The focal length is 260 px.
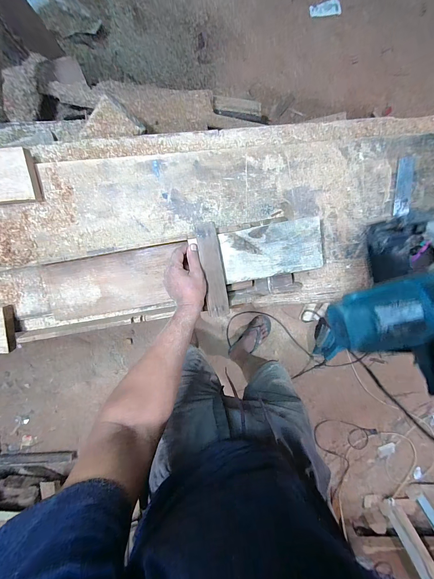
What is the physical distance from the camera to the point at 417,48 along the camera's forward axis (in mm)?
1298

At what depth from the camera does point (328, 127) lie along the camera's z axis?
0.59 meters

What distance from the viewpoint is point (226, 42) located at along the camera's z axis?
4.169 feet

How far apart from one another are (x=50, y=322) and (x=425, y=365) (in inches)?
28.68

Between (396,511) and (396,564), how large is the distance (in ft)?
0.87

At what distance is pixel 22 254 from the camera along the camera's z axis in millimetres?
616

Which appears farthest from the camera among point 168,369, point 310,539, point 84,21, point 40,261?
point 84,21

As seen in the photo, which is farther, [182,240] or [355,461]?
[355,461]

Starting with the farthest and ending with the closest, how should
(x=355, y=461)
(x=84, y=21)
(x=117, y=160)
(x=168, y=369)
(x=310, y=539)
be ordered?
(x=355, y=461)
(x=84, y=21)
(x=117, y=160)
(x=168, y=369)
(x=310, y=539)

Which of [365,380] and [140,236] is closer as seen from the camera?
[140,236]

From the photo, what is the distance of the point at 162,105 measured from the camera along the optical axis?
953mm

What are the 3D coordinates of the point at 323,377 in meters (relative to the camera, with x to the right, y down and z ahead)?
(0.587, 0.485, 1.435)

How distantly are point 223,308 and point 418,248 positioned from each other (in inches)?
13.98

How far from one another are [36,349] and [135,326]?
50.6 centimetres

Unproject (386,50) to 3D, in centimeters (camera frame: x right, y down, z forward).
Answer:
(84.6, -119.2, 130.2)

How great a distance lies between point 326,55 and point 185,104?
0.86 m

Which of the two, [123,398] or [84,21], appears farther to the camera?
[84,21]

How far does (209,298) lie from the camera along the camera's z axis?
54.0 cm

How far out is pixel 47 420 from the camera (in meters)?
1.42

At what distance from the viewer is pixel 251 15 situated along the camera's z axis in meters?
1.26

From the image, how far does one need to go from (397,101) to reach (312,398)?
5.540 feet

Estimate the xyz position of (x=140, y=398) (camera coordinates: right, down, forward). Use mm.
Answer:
(-104, 149, 354)

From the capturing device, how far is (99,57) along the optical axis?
1.25m
